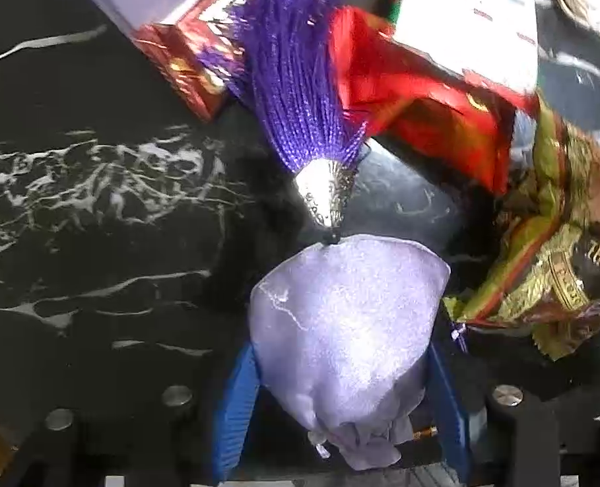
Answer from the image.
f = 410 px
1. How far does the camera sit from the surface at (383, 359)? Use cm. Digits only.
9.6
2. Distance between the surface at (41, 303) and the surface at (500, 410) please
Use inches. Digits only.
6.2
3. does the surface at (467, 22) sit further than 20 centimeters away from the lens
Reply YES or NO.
NO
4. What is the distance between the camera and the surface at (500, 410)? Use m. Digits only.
0.070
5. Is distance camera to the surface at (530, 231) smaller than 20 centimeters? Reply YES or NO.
YES
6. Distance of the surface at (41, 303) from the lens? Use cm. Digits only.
13.7
